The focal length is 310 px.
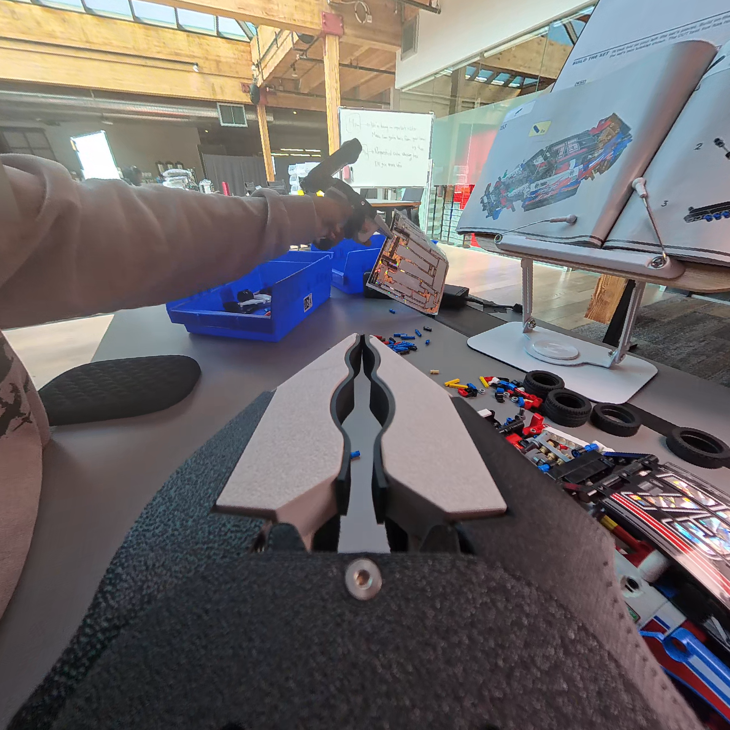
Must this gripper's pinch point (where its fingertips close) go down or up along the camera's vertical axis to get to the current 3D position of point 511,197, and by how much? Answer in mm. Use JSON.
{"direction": "up", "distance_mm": 227}

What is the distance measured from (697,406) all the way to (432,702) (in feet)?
1.66

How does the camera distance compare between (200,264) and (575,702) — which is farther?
(200,264)

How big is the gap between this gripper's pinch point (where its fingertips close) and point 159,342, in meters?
0.53

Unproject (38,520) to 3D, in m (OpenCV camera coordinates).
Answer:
(-0.266, 0.127, 0.249)

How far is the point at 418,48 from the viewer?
4.77 meters

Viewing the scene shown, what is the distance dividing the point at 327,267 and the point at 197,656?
0.70 m

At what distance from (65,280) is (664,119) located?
614mm

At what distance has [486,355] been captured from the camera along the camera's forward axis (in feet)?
1.58

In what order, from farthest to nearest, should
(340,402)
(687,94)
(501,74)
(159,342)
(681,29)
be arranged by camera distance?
(501,74)
(159,342)
(681,29)
(687,94)
(340,402)

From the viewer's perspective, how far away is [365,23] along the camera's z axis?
4637mm

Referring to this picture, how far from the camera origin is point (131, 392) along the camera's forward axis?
14.89 inches

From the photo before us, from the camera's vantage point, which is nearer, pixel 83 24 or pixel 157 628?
pixel 157 628

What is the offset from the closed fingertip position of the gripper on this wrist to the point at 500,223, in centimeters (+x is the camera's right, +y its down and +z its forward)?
(19.8, -19.2, 29.5)

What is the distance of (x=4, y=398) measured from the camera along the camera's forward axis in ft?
0.82

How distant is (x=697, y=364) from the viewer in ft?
5.89

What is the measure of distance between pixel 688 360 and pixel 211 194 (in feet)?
8.47

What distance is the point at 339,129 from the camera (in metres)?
2.68

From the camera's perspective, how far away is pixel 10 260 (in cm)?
26.6

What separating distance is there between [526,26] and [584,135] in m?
4.89

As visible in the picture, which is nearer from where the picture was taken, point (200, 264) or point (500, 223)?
point (200, 264)

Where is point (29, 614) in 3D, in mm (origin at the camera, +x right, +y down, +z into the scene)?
(-212, 158, 194)

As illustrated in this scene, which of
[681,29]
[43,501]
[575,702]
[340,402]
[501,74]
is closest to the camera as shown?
[575,702]

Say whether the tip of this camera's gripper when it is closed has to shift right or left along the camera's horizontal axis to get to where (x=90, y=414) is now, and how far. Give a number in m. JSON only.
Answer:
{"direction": "left", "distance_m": 0.316}

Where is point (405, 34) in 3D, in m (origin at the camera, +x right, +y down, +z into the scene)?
(0.652, -5.272, 4.889)

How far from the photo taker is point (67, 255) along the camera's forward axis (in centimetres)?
29.0

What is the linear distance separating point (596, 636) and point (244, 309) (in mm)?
682
